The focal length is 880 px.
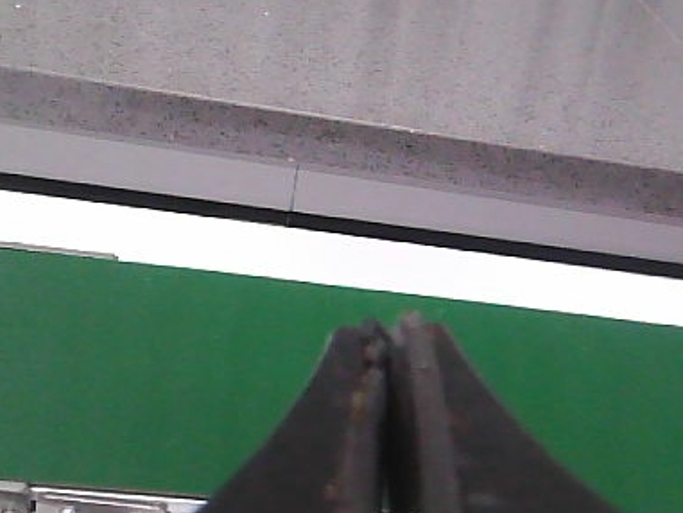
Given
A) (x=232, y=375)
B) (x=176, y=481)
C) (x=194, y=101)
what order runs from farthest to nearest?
(x=194, y=101) > (x=232, y=375) > (x=176, y=481)

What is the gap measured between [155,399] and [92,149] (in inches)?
11.34

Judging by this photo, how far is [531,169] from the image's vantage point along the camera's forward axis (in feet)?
2.062

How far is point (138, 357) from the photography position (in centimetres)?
42.1

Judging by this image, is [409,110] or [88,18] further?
[88,18]

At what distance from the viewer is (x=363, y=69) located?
27.36 inches

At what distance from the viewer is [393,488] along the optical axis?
0.109 meters

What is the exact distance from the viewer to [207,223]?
2.131ft

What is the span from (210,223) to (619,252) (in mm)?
315

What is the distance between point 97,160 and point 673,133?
0.442 m

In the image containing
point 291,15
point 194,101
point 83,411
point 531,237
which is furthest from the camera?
point 291,15

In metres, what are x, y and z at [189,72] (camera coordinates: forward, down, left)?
(0.632, -0.133, 0.110)

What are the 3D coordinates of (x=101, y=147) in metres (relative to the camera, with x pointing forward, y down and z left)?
(0.634, -0.078, 0.171)

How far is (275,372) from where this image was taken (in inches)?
16.79

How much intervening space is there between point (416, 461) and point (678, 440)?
0.375 meters

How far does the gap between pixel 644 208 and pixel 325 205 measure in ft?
0.781

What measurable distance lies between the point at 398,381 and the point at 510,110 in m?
0.588

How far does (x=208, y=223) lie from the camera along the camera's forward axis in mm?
650

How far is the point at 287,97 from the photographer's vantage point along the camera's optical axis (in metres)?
0.625

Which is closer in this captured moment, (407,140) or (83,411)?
(83,411)

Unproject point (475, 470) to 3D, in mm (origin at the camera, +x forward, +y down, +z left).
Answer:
(80, 19, -12)

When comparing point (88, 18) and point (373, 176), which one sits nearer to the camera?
point (373, 176)

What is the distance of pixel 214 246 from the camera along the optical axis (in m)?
0.626
